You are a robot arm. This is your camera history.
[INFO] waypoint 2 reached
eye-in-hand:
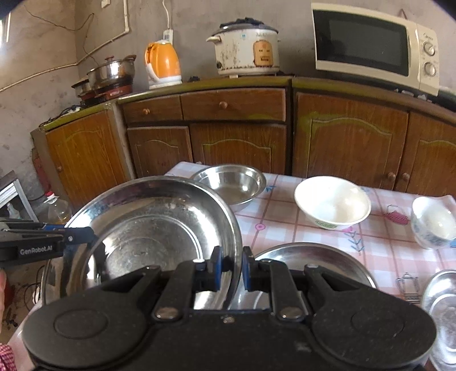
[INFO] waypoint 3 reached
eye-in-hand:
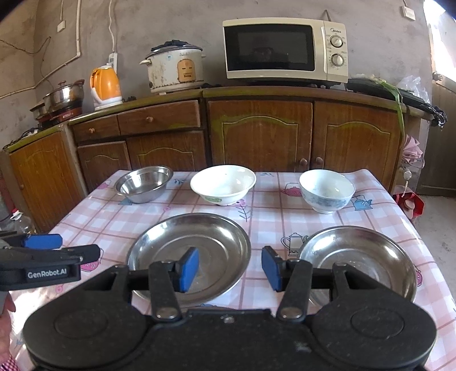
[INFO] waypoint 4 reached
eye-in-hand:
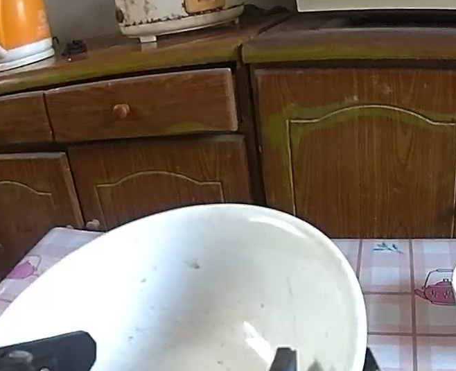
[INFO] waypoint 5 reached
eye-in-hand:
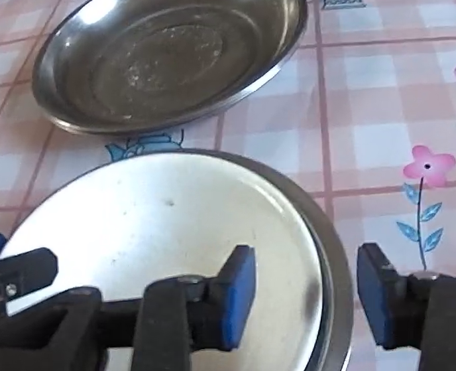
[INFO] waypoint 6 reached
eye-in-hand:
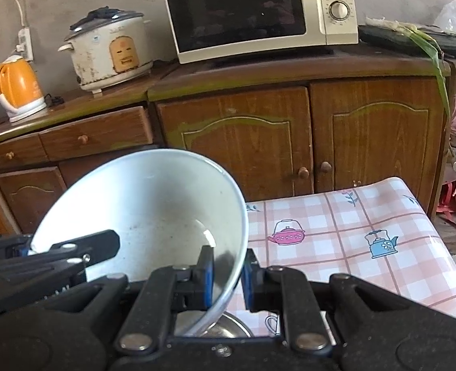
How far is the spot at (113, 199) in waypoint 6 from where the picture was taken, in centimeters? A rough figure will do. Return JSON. {"estimate_cm": 18}
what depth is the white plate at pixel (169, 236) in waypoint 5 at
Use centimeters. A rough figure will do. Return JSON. {"estimate_cm": 21}
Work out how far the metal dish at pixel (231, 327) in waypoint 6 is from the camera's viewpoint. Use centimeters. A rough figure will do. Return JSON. {"estimate_cm": 37}
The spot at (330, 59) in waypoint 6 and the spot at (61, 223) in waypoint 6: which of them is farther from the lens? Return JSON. {"estimate": "spot at (330, 59) in waypoint 6"}
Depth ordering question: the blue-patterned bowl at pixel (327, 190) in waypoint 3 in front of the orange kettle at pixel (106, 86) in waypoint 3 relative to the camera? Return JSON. {"estimate": true}
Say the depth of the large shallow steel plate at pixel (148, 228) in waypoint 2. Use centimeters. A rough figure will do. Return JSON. {"estimate_cm": 20}
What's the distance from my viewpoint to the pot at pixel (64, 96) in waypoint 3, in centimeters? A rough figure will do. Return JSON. {"estimate_cm": 87}
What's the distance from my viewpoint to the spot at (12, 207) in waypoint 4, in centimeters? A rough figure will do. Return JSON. {"estimate_cm": 110}
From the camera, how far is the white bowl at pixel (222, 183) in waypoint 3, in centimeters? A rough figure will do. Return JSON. {"estimate_cm": 55}
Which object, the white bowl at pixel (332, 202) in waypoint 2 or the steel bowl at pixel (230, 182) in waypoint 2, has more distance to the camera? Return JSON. {"estimate": "steel bowl"}
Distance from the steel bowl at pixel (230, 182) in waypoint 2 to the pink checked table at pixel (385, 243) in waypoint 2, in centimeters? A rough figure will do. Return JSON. {"estimate_cm": 37}
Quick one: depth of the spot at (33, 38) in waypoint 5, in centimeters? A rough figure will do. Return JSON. {"estimate_cm": 45}
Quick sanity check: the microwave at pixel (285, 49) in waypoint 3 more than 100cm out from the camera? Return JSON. {"estimate": false}
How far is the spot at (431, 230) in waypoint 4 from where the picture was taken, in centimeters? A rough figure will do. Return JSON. {"estimate_cm": 80}
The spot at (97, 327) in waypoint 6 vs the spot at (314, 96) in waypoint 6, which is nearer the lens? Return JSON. {"estimate": "spot at (97, 327) in waypoint 6"}
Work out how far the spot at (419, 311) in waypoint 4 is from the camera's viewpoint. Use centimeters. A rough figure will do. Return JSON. {"estimate_cm": 54}
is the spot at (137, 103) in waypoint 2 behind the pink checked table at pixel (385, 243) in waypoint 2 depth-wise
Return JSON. {"estimate": true}
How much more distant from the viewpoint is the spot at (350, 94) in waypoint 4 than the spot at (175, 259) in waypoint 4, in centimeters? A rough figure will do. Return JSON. {"estimate_cm": 56}
